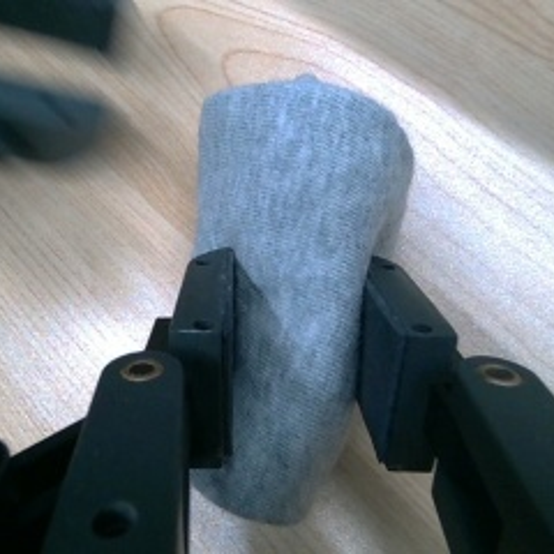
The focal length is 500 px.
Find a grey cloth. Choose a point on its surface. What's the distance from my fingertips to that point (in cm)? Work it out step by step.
Where the fingertips would meet: pixel (288, 305), depth ≈ 11.2 cm
Grey cloth: pixel (305, 155), depth ≈ 8.2 cm
Ahead = object depth − fingertip depth = 8.2 − 11.2 = -3.0 cm
Right of the fingertips ≈ 0.1 cm
Down from the fingertips ≈ -2.6 cm
Distance = √(ahead² + right² + down²) = √((-3.0)² + 0.1² + (-2.6)²) = 4.0 cm
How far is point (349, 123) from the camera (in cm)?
8.2
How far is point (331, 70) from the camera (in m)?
0.136
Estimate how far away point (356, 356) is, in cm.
8.1
